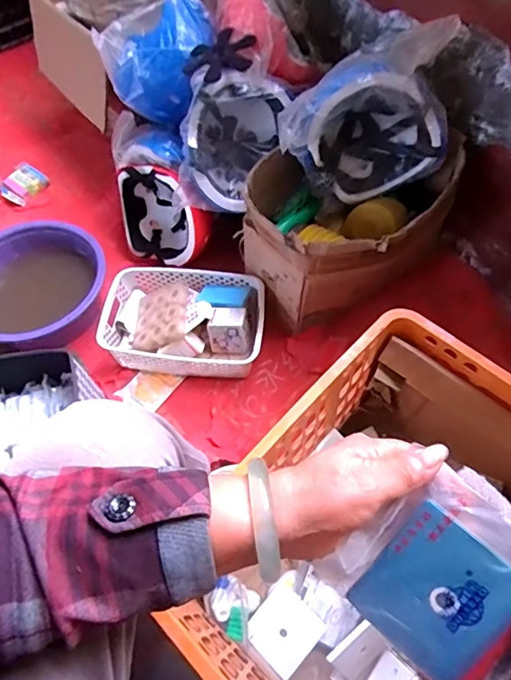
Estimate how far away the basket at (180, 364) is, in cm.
91.0
